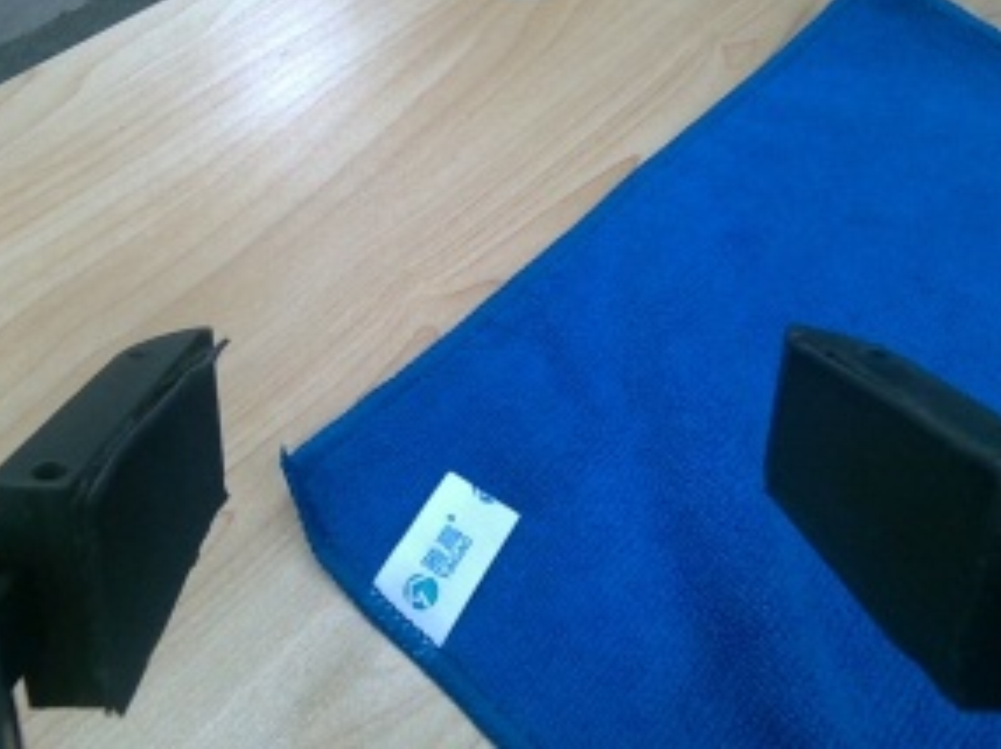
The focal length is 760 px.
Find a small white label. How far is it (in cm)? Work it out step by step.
Pixel: (435, 565)
Edges: (406, 615), (483, 494)
Size in pixels = √((483 − 406)² + (615 − 494)²) = 143 px
True size ≈ 3.4 cm
Distance = focal length × true size / size in pixels = 760 × 3.4 / 143 = 18.1 cm
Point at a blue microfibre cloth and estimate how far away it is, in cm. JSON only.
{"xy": [901, 201], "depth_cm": 24.1}
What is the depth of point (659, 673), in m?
0.16
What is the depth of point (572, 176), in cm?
24.9
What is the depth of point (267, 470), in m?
0.19
